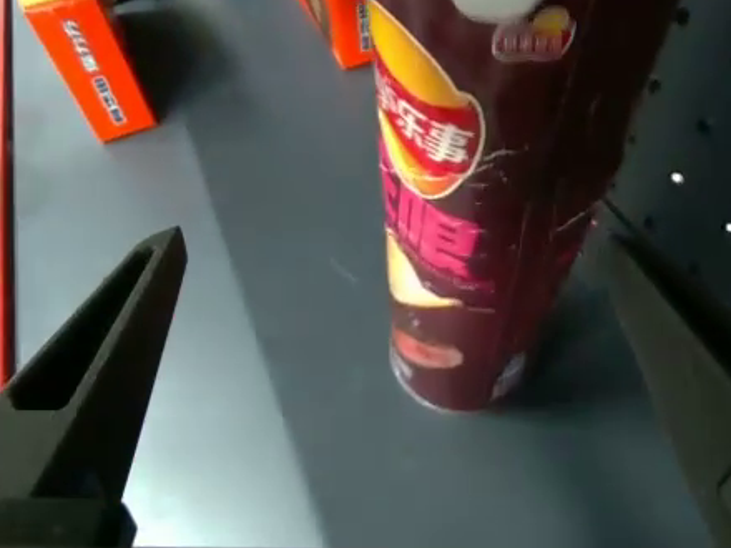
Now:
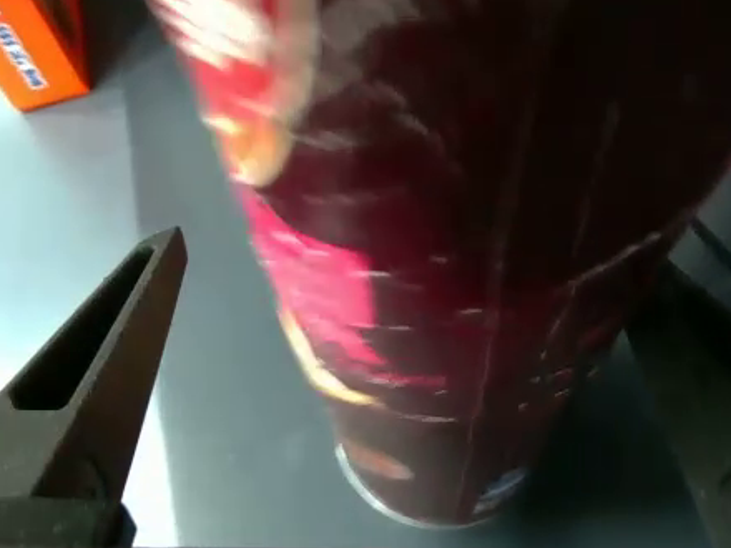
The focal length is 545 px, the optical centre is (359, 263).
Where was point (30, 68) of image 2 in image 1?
[115, 109]
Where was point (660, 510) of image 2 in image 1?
[615, 393]
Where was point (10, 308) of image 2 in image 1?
hidden
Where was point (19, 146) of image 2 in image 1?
[104, 170]
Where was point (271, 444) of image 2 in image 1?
[349, 372]
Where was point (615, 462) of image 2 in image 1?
[585, 366]
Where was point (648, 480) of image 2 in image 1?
[607, 375]
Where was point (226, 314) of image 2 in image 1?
[300, 288]
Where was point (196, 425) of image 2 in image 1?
[293, 365]
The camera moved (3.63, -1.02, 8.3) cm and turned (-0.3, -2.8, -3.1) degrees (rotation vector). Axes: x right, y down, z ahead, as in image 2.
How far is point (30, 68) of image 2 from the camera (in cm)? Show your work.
Same point in image 1: (115, 109)
Lens distortion: small
Without the rotation = (115, 109) rotated by (0.3, 2.8, 3.1) degrees = (154, 97)
Shift in x = 154 - 30 = 124 px
Pixels from centre = 154 - 359 = -205 px
Depth = (focal length · move right - pixels from centre · move ahead) / shift = (545 · 3.63 - (-205) · 8.3) / 124 = (1978.35 - (-1701.5)) / 124 = 3679.85 / 124 = 29.7 cm
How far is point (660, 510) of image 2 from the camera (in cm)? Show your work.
Same point in image 1: (615, 393)
Lens distortion: small
Without the rotation = (615, 393) rotated by (0.3, 2.8, 3.1) degrees = (640, 408)
Shift in y = 408 - 510 = -102 px
Pixels from centre = 408 - 263 = 145 px
Depth = (focal length · move down - pixels from centre · move ahead) / shift = (545 · (-1.02) - 145 · 8.3) / (-102) = (-555.9 - 1203.5) / (-102) = -1759.4 / (-102) = 17.2 cm
